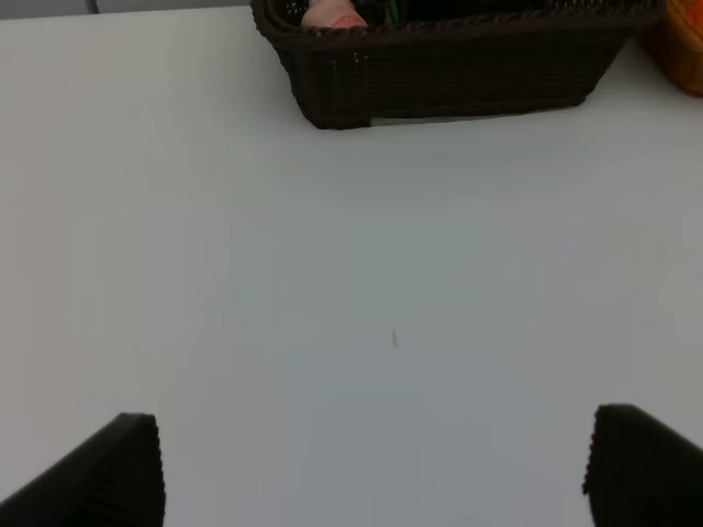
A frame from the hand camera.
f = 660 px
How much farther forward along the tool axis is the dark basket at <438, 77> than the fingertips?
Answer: 40.1 cm from the fingertips.
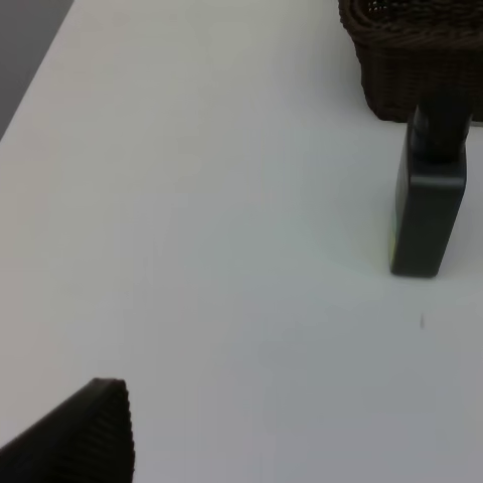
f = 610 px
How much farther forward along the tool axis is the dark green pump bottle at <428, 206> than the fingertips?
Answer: 23.8 cm from the fingertips.
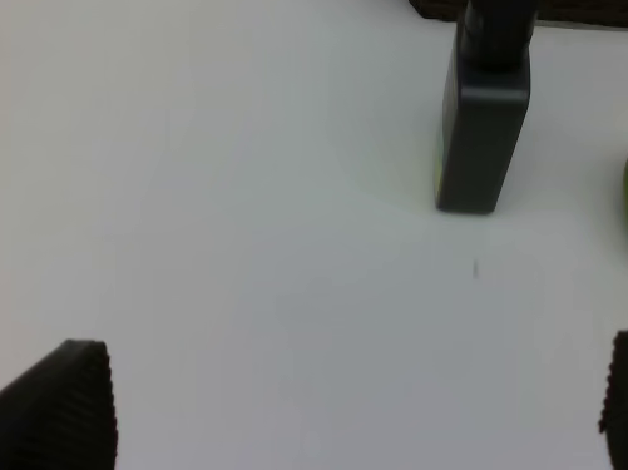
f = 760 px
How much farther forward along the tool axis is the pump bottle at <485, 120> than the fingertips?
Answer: 23.7 cm from the fingertips.
